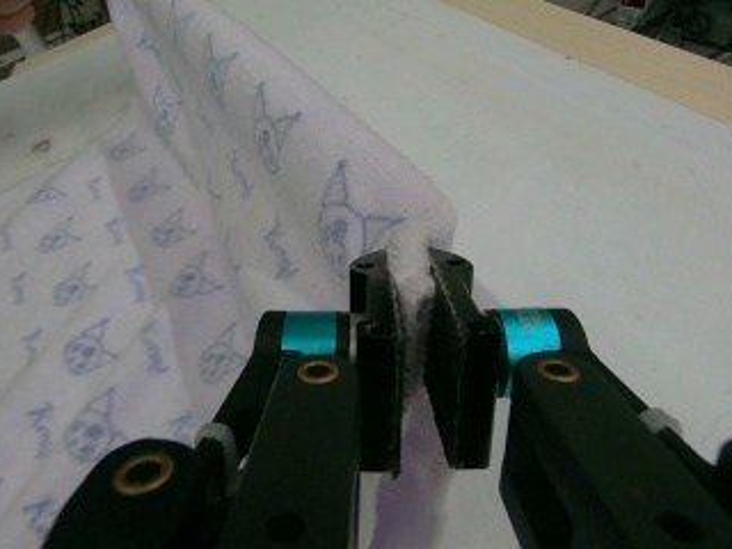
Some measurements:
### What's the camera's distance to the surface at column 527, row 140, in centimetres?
28.0 cm.

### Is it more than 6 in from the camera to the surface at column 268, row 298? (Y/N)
Y.

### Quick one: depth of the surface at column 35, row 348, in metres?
0.253 m.

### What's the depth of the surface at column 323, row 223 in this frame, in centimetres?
16.8 cm.

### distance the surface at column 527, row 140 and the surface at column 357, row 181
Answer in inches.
6.1 in.

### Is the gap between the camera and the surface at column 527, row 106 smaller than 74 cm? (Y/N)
Y.

